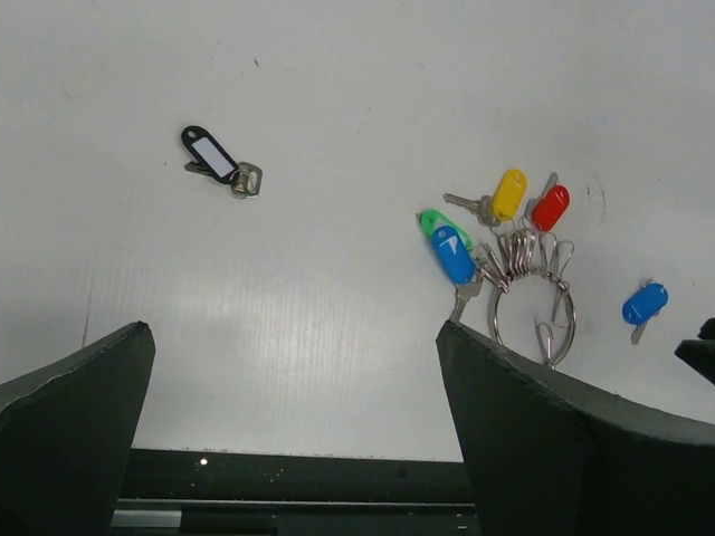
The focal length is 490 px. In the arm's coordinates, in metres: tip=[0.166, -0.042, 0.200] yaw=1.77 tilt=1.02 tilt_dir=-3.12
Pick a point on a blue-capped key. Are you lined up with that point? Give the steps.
Blue-capped key: at (456, 261)
Where the gripper would land if lowered straight down: (224, 331)
Error right in the picture ≈ 0.170 m
Error up in the picture ≈ 0.052 m
Picture right, in the arm's axes = (cos(yaw), sin(yaw)) = (cos(1.77), sin(1.77)) = (-0.198, 0.980)
Picture up, in the arm's axes = (-sin(yaw), cos(yaw)) = (-0.980, -0.198)
Move = error right · picture right + error up · picture up = 0.170 · (-0.198, 0.980) + 0.052 · (-0.980, -0.198) = (-0.085, 0.156) m
Goal = tip + move = (0.166, -0.042) + (-0.085, 0.156) = (0.081, 0.114) m
Length of the move = √((-0.085)² + 0.156²) = 0.178 m
Lined up (within 0.02 m)? 0.178 ≥ 0.02, so no
